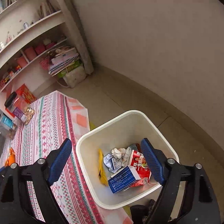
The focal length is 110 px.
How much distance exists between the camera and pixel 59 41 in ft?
2.728

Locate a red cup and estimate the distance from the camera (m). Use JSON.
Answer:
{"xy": [138, 164], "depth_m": 0.331}

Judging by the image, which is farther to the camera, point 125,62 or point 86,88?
point 86,88

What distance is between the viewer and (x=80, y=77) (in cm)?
96.4

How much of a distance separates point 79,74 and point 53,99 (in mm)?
547

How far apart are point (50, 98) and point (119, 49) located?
0.509 metres

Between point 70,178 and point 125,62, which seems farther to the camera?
point 125,62

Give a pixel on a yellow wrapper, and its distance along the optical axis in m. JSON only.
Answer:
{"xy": [101, 168], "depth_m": 0.348}

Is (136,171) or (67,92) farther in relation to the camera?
(67,92)

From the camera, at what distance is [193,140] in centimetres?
42.8

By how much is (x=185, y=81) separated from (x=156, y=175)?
0.431 meters

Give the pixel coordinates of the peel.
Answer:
(10, 157)

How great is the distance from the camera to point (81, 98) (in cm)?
84.7

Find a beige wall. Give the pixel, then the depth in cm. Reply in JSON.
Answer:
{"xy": [167, 51], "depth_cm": 33.8}

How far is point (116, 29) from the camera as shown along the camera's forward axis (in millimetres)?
468

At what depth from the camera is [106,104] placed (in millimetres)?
733

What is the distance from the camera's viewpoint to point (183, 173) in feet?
0.179

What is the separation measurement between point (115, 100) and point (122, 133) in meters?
0.397

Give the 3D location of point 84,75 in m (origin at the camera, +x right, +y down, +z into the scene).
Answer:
(-0.271, -0.359, 0.991)

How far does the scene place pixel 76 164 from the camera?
255 mm

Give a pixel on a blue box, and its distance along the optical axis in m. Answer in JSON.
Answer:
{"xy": [123, 179], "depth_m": 0.289}

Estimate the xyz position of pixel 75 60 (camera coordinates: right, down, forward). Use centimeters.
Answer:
(-33.0, -48.0, 86.4)
